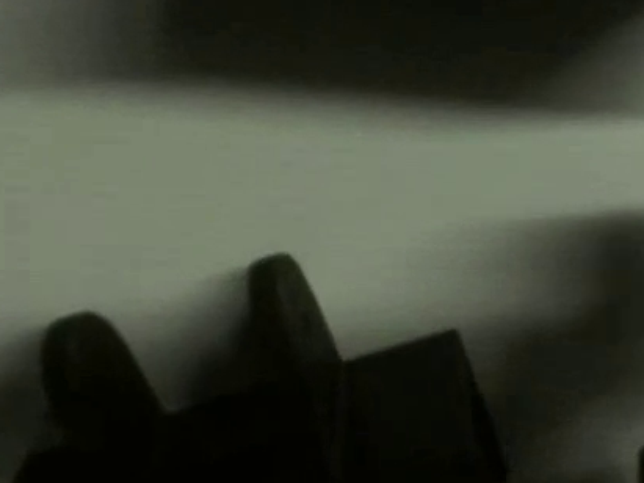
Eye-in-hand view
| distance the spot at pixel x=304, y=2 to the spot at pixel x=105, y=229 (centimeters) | 4.6 |
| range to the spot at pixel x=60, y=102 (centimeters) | 17.7 |
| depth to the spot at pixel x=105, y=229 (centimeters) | 18.5 |
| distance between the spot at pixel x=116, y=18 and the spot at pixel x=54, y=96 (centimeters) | 1.5 |
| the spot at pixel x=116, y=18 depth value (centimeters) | 17.2 |
